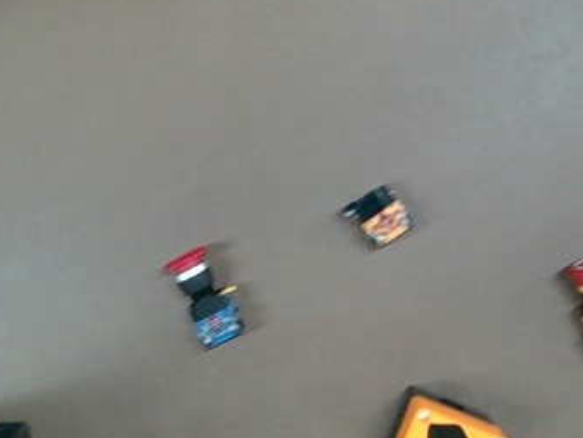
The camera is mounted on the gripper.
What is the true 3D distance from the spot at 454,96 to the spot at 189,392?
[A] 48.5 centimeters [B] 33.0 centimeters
B
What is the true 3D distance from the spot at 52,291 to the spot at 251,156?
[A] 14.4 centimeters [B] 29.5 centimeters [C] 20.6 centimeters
C
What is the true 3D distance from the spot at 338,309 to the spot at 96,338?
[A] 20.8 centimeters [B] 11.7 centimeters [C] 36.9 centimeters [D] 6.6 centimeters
A
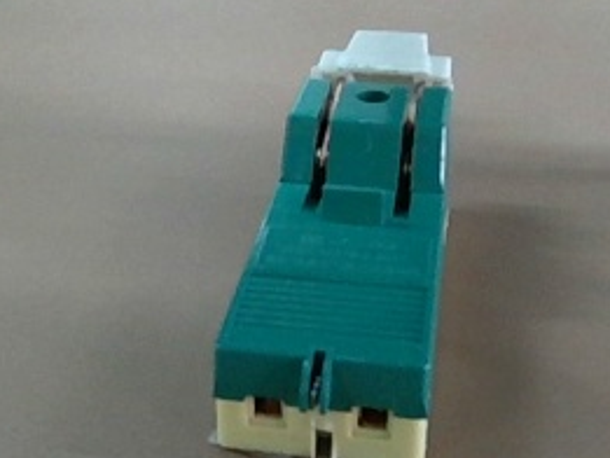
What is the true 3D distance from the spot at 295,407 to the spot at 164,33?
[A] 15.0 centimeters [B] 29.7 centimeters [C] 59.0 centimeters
B
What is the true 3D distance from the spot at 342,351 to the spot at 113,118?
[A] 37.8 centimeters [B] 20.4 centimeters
B
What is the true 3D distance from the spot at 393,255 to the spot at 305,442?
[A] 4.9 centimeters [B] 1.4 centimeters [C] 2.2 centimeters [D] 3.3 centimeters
A
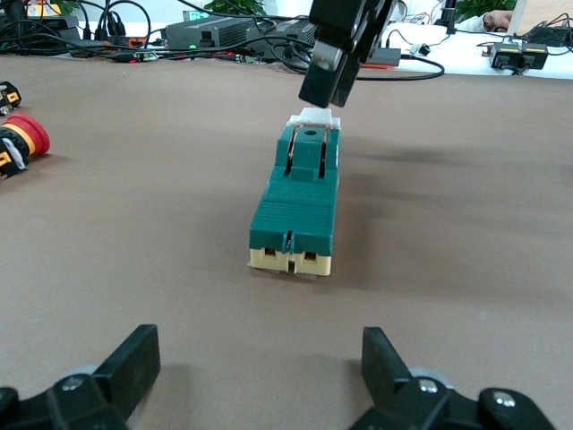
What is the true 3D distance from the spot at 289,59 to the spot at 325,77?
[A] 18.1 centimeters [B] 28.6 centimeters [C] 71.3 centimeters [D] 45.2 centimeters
D
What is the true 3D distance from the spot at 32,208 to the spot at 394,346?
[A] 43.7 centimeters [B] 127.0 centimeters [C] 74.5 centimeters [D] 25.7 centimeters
D
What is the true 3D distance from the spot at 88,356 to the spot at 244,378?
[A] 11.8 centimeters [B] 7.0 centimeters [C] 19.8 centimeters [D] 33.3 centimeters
B
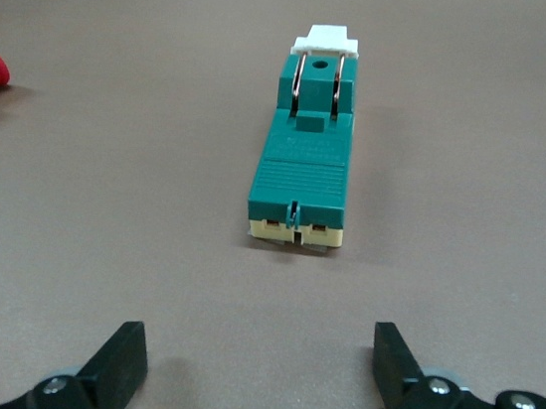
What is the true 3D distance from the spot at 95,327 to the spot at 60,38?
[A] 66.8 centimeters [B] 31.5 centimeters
B
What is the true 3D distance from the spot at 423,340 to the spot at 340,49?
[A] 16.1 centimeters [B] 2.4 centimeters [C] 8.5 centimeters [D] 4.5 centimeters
A
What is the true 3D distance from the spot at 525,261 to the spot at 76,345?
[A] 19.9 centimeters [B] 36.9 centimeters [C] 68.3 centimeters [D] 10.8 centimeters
A
